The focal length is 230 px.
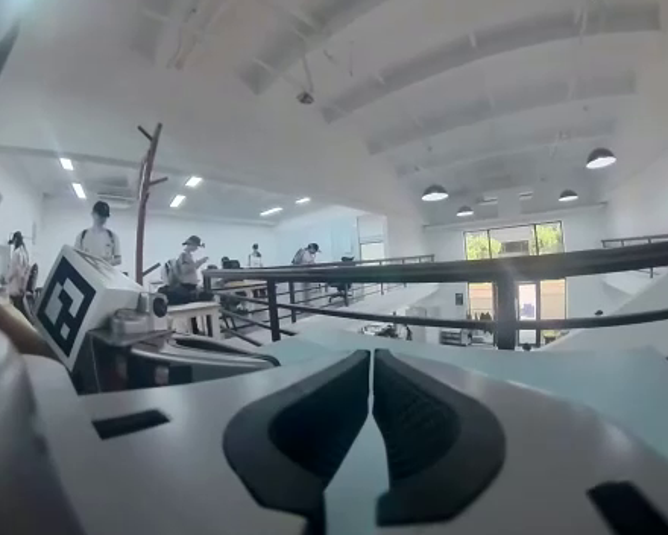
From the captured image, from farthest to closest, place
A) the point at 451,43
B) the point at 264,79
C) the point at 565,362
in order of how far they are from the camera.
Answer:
the point at 264,79 > the point at 451,43 > the point at 565,362

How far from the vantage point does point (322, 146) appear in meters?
4.111

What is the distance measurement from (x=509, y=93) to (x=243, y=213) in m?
6.641

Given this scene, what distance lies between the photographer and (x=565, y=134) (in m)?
2.674

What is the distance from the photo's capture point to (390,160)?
5.003 metres

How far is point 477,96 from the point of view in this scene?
2.816m

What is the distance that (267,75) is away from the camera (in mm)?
2702

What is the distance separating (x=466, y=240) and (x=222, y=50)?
6689 millimetres

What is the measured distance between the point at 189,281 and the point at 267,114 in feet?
9.704

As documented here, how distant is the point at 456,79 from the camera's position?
2.593 meters

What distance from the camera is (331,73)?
2.807m

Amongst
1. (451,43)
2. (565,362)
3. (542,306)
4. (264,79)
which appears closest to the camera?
(565,362)

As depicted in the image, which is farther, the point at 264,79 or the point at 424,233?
the point at 424,233

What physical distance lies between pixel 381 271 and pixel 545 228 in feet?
20.587

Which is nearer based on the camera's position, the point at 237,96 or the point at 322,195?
the point at 237,96

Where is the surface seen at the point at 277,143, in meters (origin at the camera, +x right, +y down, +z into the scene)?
(-1.031, -2.074, 3.601)

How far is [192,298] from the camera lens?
7.047 feet

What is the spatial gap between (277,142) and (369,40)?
7.118 feet

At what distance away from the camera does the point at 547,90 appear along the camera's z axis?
209.7cm

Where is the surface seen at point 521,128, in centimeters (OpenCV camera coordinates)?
(364.5, -272.0, 309.6)

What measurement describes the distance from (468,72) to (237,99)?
11.831ft

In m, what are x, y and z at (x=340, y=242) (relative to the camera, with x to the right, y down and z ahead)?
(0.162, -0.624, 5.744)

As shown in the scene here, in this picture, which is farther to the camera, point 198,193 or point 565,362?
point 198,193
